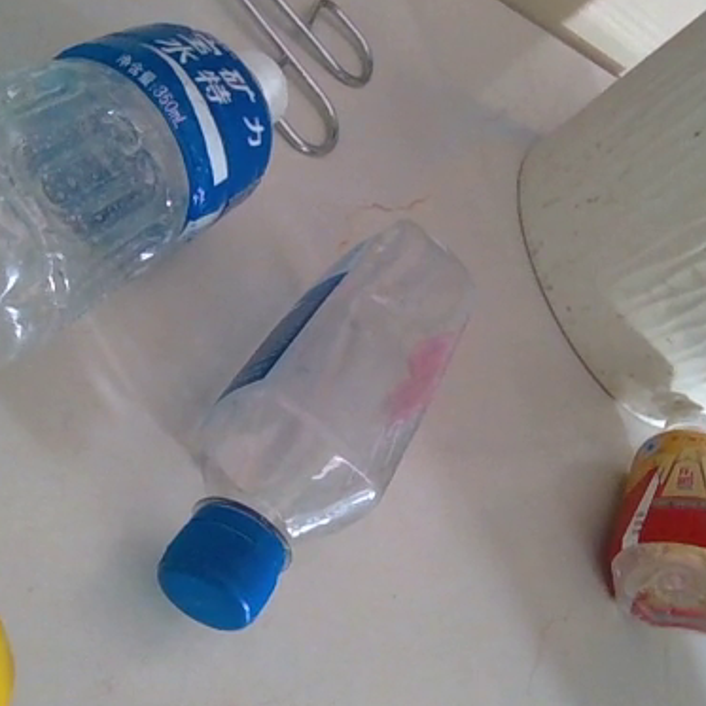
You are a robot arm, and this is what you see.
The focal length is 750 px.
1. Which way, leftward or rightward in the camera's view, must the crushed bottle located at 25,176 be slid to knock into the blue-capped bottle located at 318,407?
rightward
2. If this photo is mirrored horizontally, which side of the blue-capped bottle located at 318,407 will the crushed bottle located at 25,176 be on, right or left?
right
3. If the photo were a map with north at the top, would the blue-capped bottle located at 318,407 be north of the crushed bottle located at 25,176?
no
